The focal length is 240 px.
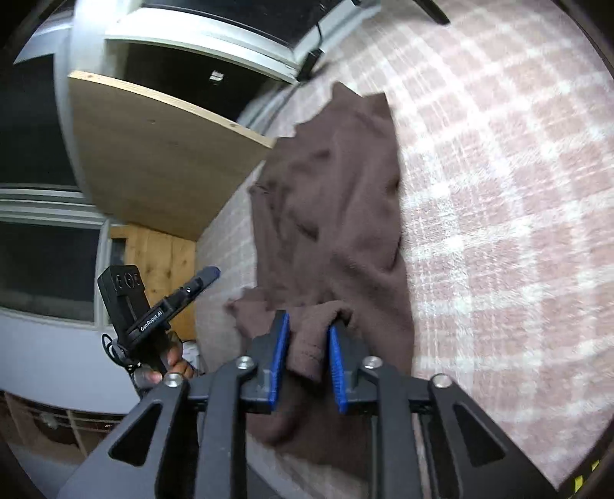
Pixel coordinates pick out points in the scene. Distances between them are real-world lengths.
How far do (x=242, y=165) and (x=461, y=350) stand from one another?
44.4 cm

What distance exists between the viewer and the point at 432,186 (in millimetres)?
151

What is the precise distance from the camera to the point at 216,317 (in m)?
0.542

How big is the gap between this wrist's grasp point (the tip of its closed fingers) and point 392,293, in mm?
61

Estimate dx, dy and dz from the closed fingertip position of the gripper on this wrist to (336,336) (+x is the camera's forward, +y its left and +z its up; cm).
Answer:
(-2.6, -1.3, -0.1)

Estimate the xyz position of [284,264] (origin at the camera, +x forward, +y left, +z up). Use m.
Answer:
(0.265, 0.024, -0.010)

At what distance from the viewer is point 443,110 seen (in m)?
0.141

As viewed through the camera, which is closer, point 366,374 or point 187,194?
point 366,374

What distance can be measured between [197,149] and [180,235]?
46.7cm

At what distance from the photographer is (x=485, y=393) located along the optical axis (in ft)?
0.323

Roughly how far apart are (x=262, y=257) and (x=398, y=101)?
9.65 inches

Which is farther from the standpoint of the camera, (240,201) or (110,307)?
(240,201)

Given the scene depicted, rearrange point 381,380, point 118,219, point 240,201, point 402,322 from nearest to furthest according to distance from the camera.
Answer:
point 381,380
point 402,322
point 240,201
point 118,219

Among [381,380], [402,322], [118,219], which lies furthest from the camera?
[118,219]

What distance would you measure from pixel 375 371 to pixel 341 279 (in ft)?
0.324

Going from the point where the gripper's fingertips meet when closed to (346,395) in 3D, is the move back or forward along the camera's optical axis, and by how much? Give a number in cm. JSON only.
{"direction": "back", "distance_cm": 6.2}

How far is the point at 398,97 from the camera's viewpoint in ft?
0.580

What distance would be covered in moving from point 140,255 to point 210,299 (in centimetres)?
34.3

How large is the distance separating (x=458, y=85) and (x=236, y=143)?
13.78 inches

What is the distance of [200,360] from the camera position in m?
0.687

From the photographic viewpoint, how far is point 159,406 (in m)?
0.054

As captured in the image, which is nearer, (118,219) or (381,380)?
(381,380)

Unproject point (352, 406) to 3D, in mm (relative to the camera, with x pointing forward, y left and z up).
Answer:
(65, -15, -50)

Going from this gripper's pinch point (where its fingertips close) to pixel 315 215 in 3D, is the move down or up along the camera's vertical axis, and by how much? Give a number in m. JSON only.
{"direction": "up", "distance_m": 0.074}

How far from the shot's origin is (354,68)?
0.743 feet

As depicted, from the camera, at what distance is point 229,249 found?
1.591 feet

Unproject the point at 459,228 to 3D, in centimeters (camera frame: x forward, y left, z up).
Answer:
(13.3, -10.3, 1.8)
